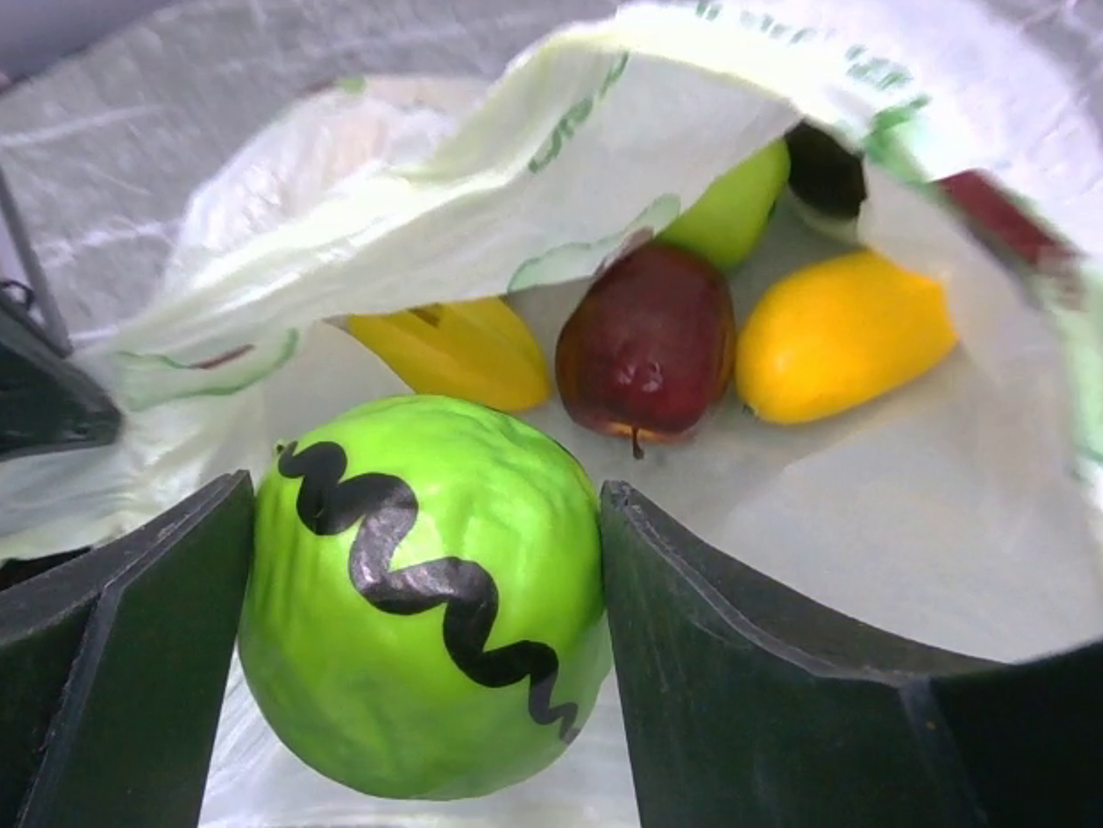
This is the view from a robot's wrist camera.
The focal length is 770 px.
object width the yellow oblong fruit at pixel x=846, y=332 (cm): 6
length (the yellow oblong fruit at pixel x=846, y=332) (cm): 9
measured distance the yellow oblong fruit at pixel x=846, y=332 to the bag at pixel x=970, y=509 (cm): 11
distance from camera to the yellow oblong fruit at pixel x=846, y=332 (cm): 31
